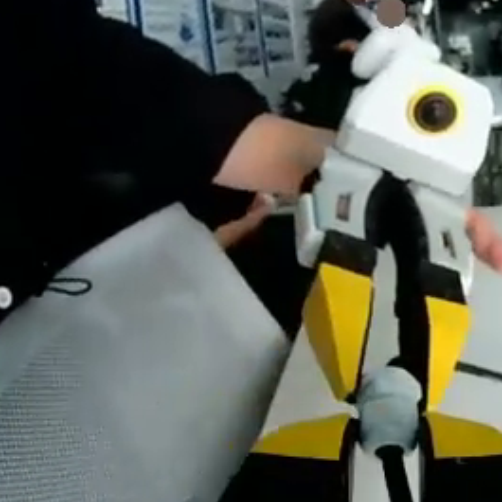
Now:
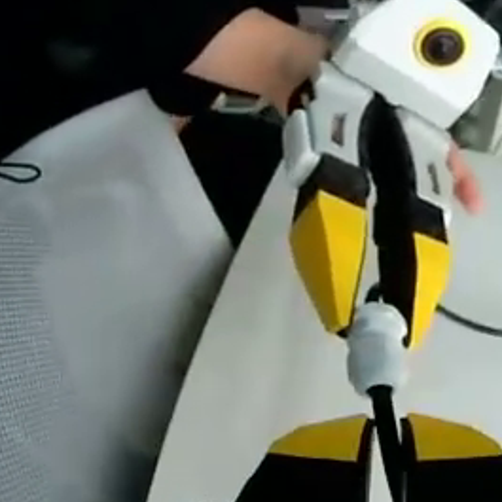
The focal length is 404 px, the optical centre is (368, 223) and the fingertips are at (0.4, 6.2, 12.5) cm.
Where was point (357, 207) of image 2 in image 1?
[362, 276]
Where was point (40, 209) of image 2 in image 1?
[93, 318]
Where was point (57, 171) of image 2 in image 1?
[106, 283]
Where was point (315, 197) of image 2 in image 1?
[318, 270]
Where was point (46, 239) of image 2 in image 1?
[101, 344]
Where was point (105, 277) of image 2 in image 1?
[162, 378]
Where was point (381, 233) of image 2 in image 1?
[400, 304]
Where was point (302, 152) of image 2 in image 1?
[307, 231]
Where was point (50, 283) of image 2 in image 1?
[109, 384]
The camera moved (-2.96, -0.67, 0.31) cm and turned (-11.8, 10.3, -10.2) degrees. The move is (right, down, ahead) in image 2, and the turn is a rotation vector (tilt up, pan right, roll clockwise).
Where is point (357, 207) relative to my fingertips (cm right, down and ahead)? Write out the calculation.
In image 1: (362, 276)
Lens distortion: small
Without the rotation = (362, 276) rotated by (11.8, -10.3, 10.2) degrees = (287, 184)
Shift in x = 287 − 357 = -70 px
Pixels from centre = 287 − 368 = -81 px
Depth = (focal length × move right − pixels from centre × move ahead) ÷ shift = (404 × (-2.96) − (-81) × 0.31) ÷ (-70) = (-1195.84 − (-25.11)) ÷ (-70) = -1170.73 ÷ (-70) = 16.7 cm
Right of the camera = (x − centre x) × depth ÷ focal length = (357 − 368) × 16.7 ÷ 404 = -0.5 cm
Down from the camera = (y − centre y) × depth ÷ focal length = (207 − 223) × 16.7 ÷ 404 = -0.7 cm
Offset = (right, down, depth) − fingertips = (-0.5, -0.7, 16.7) − (0.4, 6.2, 12.5) = (-0.9, -6.9, 4.2) cm
Would the fingertips close on that exact spot? no
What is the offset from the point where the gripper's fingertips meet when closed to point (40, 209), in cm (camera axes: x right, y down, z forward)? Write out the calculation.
In image 1: (93, 318)
Lens distortion: too large to triangulate
Depth ≈ 20.2 cm
Right of the camera ≈ -21.8 cm
Down from the camera ≈ -1.0 cm
Offset = (right, down, depth) − fingertips = (-21.8, -1.0, 20.2) − (0.4, 6.2, 12.5) = (-22.2, -7.2, 7.7) cm
Would the fingertips close on that exact spot? no
